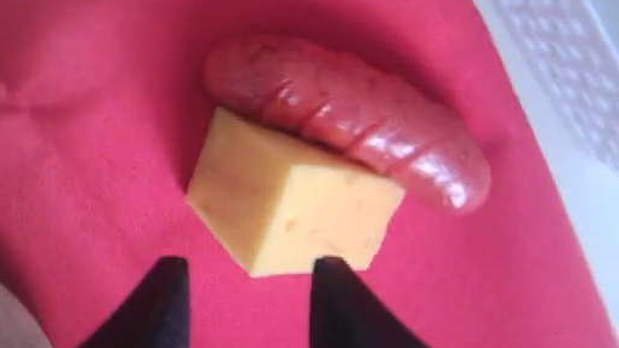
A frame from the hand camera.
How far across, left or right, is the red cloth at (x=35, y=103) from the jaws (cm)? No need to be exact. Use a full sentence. Compared with the fingertips, the red cloth sits off to the side by 6 cm to the left.
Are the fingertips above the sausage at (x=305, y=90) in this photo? No.
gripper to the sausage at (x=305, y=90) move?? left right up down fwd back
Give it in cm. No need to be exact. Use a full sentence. The displacement from the fingertips to the sausage in the end-effector frame is 2 cm to the right, 3 cm up and 6 cm forward.
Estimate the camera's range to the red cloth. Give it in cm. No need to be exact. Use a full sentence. Along the camera's viewing axis, the red cloth is 18 cm out.
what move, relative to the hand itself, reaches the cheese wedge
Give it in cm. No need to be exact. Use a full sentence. Expressed in the hand's own frame, the displacement to the cheese wedge is 1 cm to the right, 0 cm up and 4 cm forward.
